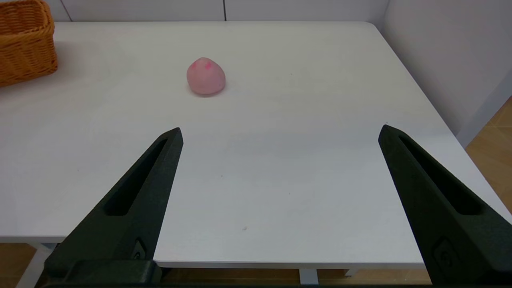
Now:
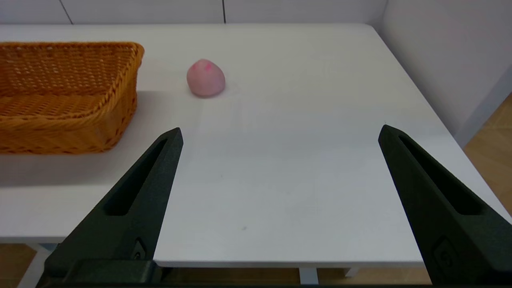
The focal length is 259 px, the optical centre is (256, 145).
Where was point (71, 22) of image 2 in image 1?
[70, 19]
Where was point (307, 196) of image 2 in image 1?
[306, 196]
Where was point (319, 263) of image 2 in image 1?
[319, 264]
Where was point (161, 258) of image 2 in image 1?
[161, 258]
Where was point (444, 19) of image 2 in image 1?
[446, 18]
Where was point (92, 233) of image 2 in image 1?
on the gripper
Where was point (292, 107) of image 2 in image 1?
[293, 106]
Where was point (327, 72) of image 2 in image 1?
[328, 71]
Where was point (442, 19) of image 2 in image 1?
[444, 18]
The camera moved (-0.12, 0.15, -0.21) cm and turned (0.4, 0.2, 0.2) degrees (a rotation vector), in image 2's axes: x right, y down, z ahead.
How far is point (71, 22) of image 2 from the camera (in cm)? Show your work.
Same point in image 1: (70, 19)
Lens distortion: small
With the camera's turn undone = (70, 19) rotated by (-0.4, -0.2, -0.2) degrees = (69, 22)
Disparity in x = 69 − 71 = -2 px, too small to triangulate
Estimated depth ≈ 66.7 cm
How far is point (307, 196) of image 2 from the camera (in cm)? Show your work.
Same point in image 1: (306, 196)
Lens distortion: small
With the camera's turn undone = (306, 196) rotated by (-0.4, -0.2, -0.2) degrees = (305, 198)
Disparity in x = 305 − 307 = -2 px, too small to triangulate
Estimated depth ≈ 29.8 cm
